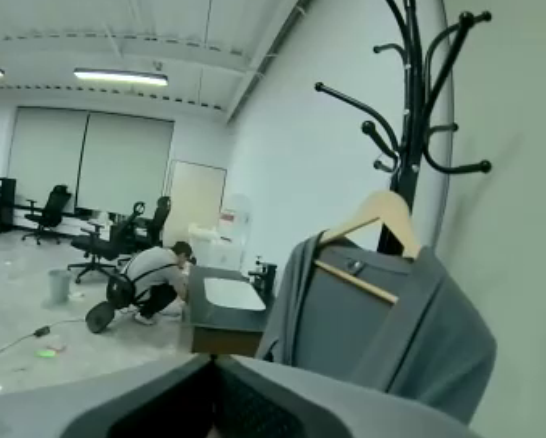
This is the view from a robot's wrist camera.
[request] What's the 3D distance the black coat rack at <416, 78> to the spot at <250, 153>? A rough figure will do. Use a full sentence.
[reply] The black coat rack at <416, 78> and the spot at <250, 153> sit about 8ft from each other.
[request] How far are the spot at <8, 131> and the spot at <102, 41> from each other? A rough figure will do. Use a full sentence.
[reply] The direct distance between the spot at <8, 131> and the spot at <102, 41> works out to 12ft.
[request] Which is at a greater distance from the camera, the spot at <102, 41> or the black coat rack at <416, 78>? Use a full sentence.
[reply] Between the spot at <102, 41> and the black coat rack at <416, 78>, the object deeper in the scene is the spot at <102, 41>.
